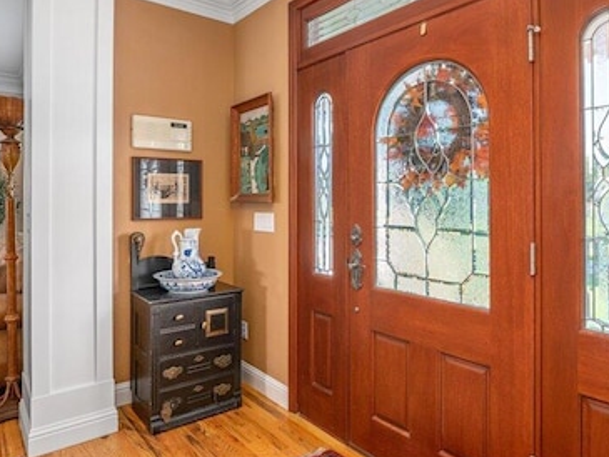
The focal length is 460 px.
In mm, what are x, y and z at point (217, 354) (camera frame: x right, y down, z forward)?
(-523, 746, 2832)

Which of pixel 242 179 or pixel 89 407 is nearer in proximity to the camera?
pixel 89 407

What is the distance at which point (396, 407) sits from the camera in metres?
2.23

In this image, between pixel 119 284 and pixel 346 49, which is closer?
pixel 346 49

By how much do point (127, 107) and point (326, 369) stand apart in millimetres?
1991

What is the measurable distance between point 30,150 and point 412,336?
7.05ft

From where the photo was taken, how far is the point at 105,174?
260 centimetres

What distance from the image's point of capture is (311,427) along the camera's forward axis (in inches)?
106

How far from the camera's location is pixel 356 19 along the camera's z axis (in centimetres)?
236

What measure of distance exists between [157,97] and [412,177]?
1.82m

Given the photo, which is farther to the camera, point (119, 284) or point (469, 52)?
point (119, 284)

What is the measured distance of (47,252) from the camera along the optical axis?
2.45m

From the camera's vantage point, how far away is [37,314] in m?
2.45

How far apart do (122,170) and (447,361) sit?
216cm

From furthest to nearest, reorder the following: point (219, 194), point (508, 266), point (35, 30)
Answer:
point (219, 194), point (35, 30), point (508, 266)

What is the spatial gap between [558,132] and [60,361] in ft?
8.50

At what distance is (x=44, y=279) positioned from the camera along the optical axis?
2462mm

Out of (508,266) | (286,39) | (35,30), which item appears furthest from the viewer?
(286,39)

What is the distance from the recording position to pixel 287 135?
9.08ft

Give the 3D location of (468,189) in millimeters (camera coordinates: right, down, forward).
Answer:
(666, -165, 1886)

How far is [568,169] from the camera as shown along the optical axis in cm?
157

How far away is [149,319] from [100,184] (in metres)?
0.81

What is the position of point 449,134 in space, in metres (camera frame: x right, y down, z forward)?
(0.61, -0.40, 1.94)
